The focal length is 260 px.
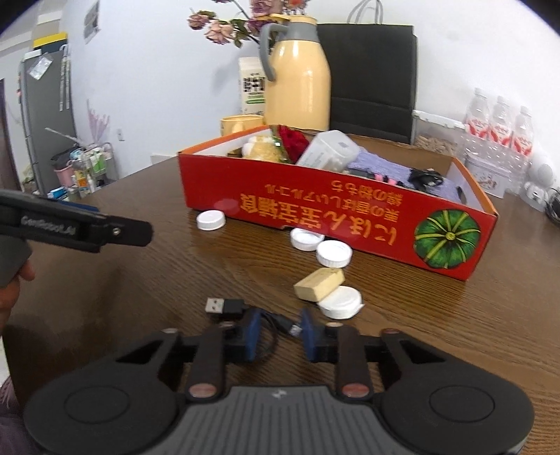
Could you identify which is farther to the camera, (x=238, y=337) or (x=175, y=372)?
(x=238, y=337)

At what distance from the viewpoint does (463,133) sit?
381 millimetres

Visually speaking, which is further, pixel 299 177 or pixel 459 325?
pixel 299 177

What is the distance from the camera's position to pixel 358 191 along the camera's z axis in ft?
0.654

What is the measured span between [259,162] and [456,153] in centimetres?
43.9

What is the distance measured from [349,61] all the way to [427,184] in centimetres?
43.7

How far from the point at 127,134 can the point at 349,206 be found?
157.4 centimetres

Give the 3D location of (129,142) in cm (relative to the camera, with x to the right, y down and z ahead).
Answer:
(-91.3, -66.8, 128.1)

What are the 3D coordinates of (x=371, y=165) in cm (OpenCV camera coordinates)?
(10.2, -9.6, 26.5)

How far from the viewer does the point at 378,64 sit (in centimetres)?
42.4

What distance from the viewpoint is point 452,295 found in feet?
0.605

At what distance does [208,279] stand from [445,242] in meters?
0.200

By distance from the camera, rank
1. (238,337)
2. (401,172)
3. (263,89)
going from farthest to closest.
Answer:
(263,89), (401,172), (238,337)

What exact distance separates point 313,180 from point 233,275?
103mm

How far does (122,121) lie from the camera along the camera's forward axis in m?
1.225

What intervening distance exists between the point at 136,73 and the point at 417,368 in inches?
61.00

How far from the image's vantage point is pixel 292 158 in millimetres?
294

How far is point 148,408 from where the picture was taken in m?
0.045

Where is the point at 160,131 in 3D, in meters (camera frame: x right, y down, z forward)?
(-0.589, -0.594, 1.085)

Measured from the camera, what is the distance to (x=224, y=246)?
24.3 cm

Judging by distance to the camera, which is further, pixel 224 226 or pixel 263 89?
pixel 263 89

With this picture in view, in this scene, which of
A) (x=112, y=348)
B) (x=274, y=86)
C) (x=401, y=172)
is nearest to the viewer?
(x=112, y=348)

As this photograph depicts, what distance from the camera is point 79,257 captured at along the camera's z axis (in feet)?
0.758
